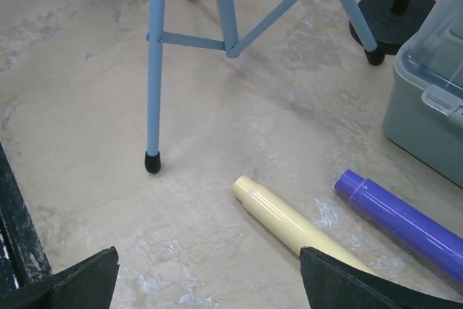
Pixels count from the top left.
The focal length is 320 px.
If a printed copy of the photo were rotated by 180 degrees twice, where would the purple microphone @ column 422, row 236 be, right or left?
(a) right
(b) left
-> (a)
Suppose a fan blew on the translucent grey-green box @ column 459, row 109 from the side that faces away from the centre of the picture. Which way would it get pushed, left or right?
(a) right
(b) left
-> (b)
To grab the purple microphone @ column 422, row 236 from the side while staying clear of the cream microphone @ column 281, row 218, approach from its left or right side, camera's view?
(a) left
(b) right
-> (b)
If a pan meant to centre the translucent grey-green box @ column 459, row 109 went the right way but far too far, which edge of the view would the translucent grey-green box @ column 459, row 109 drift toward, right or left?
(a) right
(b) left
-> (b)
